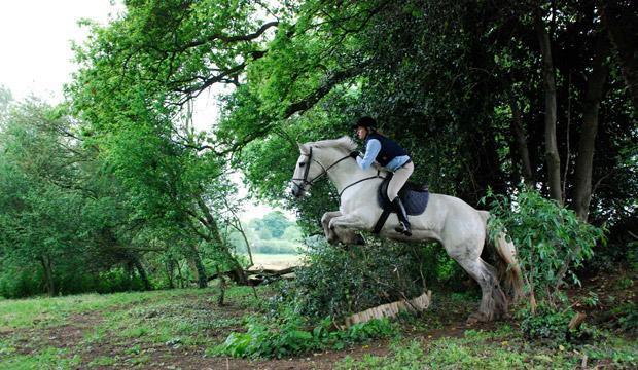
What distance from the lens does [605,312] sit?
692 cm

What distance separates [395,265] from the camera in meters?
8.00

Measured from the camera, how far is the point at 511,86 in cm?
884

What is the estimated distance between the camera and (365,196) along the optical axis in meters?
6.83

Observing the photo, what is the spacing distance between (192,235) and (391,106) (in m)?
5.73

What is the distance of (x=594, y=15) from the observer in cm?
884

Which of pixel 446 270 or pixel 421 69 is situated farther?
pixel 446 270

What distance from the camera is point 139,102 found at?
10.5m

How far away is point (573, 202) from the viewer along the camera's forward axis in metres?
9.14

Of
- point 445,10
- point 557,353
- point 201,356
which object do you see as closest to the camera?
point 557,353

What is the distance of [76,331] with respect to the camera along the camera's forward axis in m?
9.39

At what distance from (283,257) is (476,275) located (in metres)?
20.6

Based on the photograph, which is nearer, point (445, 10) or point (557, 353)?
point (557, 353)

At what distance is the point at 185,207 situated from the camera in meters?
10.8

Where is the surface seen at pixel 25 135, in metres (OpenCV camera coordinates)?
(-12.40, -2.11, 19.38)

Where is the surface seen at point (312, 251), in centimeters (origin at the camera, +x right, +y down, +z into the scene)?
(-12, 118, 817)

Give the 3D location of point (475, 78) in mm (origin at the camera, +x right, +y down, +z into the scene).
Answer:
(2831, -1921, 8281)

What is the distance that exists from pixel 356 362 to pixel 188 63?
11.1 metres

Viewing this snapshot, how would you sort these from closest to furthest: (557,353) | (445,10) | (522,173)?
(557,353) → (445,10) → (522,173)

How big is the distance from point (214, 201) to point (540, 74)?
8125 mm

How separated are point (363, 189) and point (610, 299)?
15.2 ft

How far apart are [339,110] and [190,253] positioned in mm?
5263

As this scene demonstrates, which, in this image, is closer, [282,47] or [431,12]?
[431,12]
